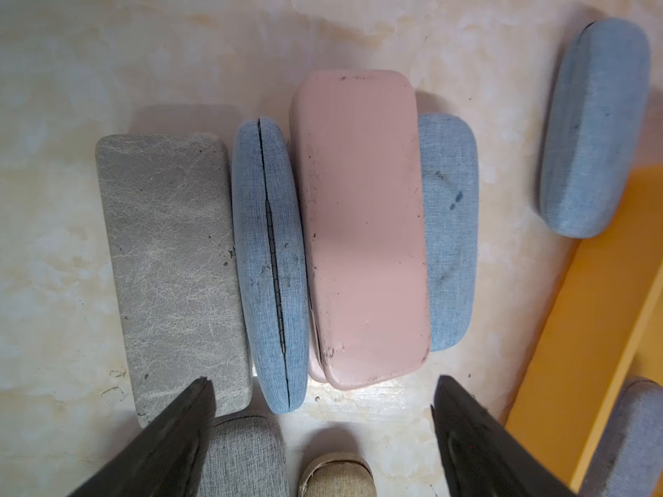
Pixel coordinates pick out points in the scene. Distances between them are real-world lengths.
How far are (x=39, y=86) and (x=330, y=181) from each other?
177 millimetres

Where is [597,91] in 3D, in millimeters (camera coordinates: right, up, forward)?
(193, 107, 209)

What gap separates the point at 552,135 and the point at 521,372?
0.195 m

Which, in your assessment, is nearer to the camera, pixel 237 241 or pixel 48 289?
pixel 237 241

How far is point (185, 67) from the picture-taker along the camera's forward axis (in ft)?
0.548

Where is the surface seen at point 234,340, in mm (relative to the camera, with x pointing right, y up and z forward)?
(-58, -51, 163)

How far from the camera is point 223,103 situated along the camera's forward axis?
0.175m

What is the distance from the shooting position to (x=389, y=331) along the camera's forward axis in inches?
6.23

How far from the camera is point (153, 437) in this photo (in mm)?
68

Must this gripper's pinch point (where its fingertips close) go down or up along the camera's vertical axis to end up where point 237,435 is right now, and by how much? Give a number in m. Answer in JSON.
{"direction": "down", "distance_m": 0.063}

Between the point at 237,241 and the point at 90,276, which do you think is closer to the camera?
the point at 237,241

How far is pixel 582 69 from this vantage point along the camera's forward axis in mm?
214

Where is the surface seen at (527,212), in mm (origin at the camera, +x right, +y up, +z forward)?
(167, 29, 246)

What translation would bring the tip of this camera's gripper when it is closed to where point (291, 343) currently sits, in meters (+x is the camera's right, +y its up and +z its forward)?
(-0.017, 0.002, 0.050)

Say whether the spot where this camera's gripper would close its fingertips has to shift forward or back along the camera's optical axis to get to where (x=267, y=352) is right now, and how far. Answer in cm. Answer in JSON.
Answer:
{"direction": "forward", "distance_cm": 4.7}

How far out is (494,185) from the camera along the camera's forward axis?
0.767ft

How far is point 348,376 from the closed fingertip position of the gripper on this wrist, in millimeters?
63

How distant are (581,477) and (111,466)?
272 millimetres

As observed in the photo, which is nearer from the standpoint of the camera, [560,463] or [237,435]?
[237,435]

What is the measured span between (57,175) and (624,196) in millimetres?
409

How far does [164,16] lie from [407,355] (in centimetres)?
23.9

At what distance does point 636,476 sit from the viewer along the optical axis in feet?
0.818

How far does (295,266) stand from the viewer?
142mm

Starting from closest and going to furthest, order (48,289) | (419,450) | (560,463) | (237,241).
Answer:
(237,241)
(48,289)
(560,463)
(419,450)

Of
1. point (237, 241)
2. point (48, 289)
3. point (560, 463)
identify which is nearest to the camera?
point (237, 241)

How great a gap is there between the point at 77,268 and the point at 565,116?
360 millimetres

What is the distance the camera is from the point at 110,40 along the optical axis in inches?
6.11
